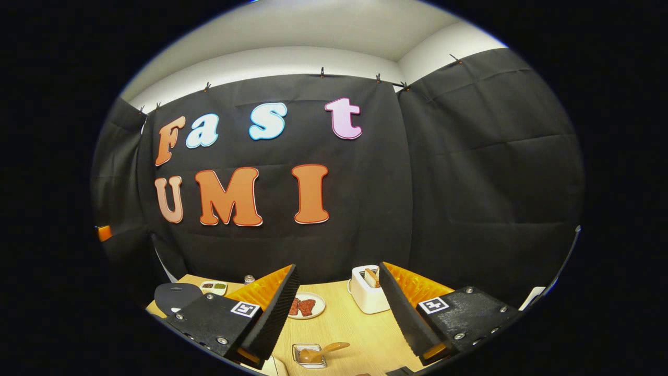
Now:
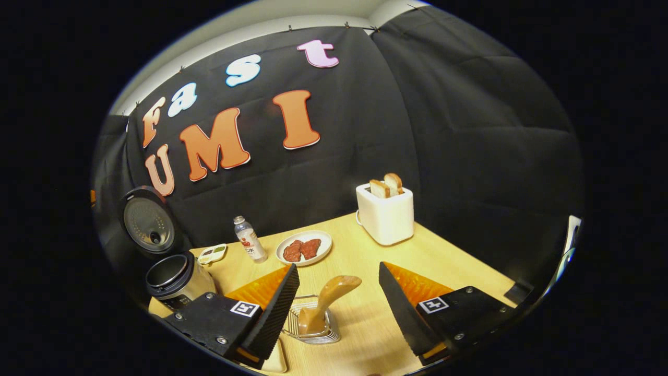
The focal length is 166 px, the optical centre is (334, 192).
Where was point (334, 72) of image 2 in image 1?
[355, 146]
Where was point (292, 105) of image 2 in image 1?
[309, 180]
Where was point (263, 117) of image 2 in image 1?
[280, 186]
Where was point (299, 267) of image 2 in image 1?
[297, 319]
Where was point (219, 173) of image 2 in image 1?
[230, 226]
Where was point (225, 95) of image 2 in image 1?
[246, 148]
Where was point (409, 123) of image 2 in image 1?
[412, 205]
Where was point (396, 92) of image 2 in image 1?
[407, 174]
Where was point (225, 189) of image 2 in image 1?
[233, 241]
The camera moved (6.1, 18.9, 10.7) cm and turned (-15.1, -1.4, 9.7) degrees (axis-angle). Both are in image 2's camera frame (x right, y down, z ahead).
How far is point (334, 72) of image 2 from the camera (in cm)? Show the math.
In image 1: (355, 146)
Lens distortion: too large to triangulate
Depth ≈ 60.8 cm
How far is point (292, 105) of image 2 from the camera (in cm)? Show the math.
In image 1: (309, 180)
Lens distortion: too large to triangulate
Depth ≈ 62.9 cm
